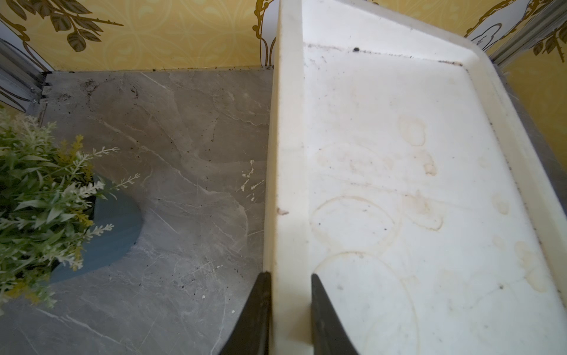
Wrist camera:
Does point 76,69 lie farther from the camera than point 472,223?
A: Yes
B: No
A
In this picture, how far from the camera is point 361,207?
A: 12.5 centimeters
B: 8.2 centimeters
A
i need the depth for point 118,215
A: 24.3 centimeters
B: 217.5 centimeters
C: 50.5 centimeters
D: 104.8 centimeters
A
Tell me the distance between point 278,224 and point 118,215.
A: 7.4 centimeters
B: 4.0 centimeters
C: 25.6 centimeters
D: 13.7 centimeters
C
